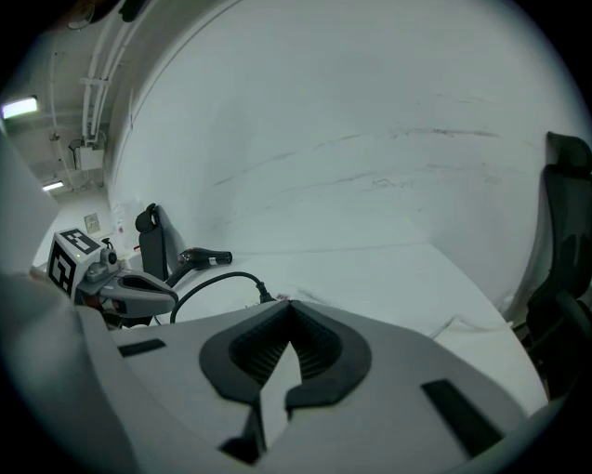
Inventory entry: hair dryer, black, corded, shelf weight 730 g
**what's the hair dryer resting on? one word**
Table

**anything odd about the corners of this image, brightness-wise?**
Yes, dark vignetted corners

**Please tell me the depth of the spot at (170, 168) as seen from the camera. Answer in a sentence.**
In camera coordinates, the spot at (170, 168) has a depth of 57.3 cm.

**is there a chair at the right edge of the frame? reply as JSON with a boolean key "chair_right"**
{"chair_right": true}

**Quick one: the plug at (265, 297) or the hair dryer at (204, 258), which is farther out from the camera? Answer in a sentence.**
In terms of distance to the camera, between the hair dryer at (204, 258) and the plug at (265, 297) the larger belongs to the hair dryer.

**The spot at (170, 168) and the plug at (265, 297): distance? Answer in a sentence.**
Measured in 3D, the distance from the spot at (170, 168) to the plug at (265, 297) is 88.2 cm.

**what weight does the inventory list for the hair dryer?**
The inventory lists it at 730 g.

